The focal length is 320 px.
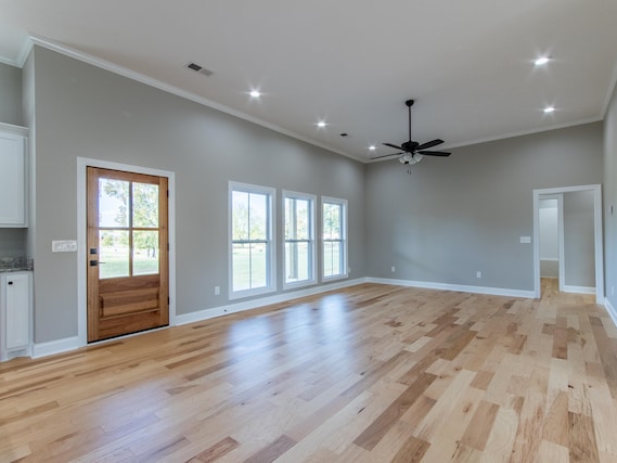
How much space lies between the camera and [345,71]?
4.04 metres

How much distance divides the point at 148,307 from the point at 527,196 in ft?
23.0

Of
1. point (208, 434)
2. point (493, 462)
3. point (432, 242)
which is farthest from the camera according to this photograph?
point (432, 242)

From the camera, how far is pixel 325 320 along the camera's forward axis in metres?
4.74

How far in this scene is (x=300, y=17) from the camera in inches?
121

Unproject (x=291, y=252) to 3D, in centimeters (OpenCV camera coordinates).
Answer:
(-34, 42, 653)

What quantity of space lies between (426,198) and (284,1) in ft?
18.7

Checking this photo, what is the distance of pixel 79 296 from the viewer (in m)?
3.77

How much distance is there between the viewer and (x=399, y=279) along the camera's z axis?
314 inches

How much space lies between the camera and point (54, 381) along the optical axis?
9.61 feet

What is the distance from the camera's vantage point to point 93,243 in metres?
3.91

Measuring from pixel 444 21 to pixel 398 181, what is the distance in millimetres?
5117

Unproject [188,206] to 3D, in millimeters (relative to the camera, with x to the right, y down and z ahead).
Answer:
(-1765, -368, 4785)

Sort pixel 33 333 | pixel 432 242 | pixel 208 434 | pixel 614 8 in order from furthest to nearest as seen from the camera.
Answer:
pixel 432 242, pixel 33 333, pixel 614 8, pixel 208 434

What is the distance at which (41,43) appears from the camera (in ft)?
11.7

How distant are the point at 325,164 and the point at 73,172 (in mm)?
4826

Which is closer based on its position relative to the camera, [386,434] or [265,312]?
[386,434]

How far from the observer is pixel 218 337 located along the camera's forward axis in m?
4.02

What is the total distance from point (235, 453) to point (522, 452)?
5.44ft

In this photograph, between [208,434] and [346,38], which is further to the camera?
[346,38]

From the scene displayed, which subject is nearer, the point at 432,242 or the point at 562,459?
the point at 562,459

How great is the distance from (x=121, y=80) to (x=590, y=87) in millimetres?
6351

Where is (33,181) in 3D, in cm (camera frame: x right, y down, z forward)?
(-296, -54, 357)
